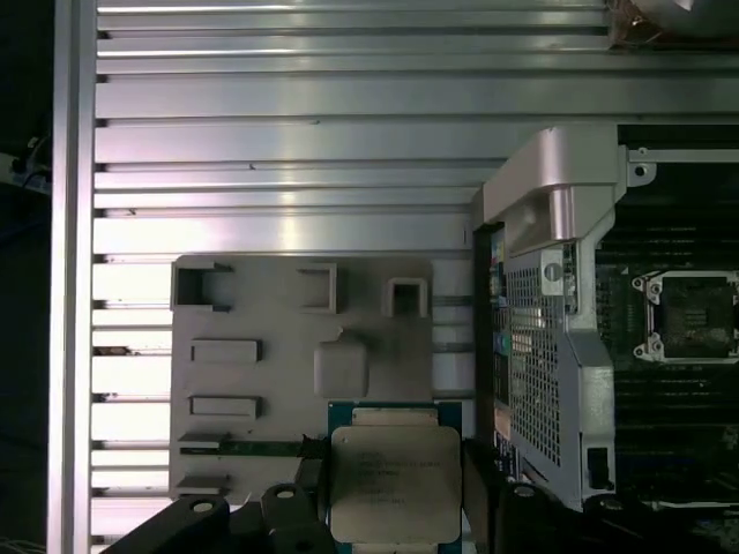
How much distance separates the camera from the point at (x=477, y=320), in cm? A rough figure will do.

37cm.

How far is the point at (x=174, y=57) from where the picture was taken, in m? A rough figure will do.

0.40m.

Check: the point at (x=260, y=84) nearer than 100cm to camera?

Yes.

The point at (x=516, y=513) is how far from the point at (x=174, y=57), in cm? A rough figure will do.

44cm.

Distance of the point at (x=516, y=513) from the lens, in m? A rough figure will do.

0.11m.

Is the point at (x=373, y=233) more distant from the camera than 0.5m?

No.

